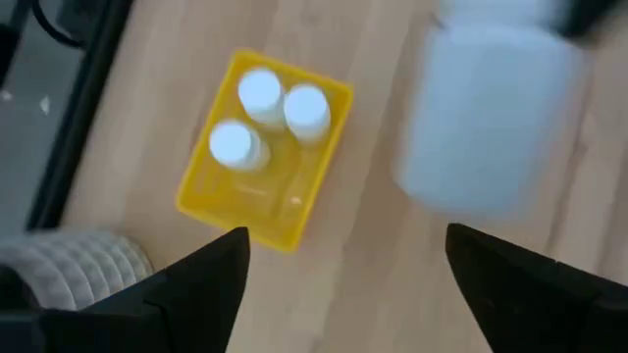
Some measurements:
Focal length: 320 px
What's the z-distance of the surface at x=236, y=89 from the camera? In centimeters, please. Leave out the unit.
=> 30.3
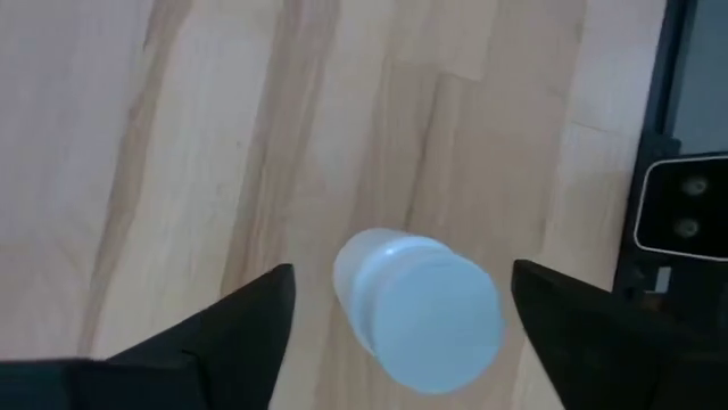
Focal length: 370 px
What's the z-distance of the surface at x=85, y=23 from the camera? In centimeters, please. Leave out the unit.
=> 14.6
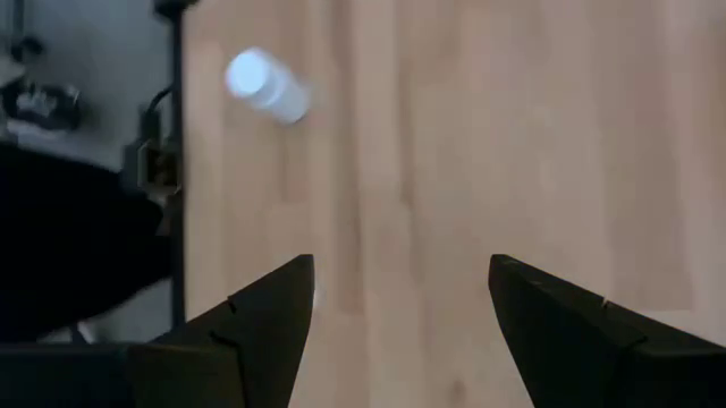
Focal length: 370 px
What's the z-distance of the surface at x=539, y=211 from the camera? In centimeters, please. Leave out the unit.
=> 27.8
